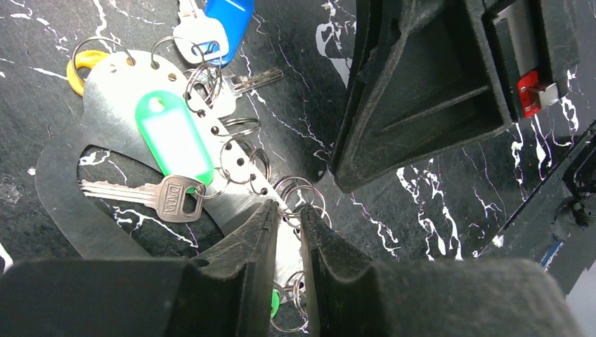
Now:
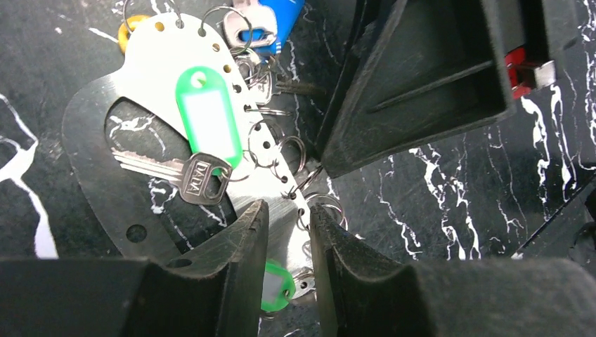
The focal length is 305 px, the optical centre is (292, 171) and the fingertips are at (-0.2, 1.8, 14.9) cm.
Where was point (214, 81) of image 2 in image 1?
[173, 103]
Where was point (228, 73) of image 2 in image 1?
[189, 100]
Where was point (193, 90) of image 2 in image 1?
[153, 114]
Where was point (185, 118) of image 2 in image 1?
[149, 143]
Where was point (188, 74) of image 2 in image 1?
[145, 99]
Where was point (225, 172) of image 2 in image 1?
[198, 190]
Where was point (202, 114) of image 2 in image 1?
[166, 137]
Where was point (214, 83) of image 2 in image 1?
[174, 105]
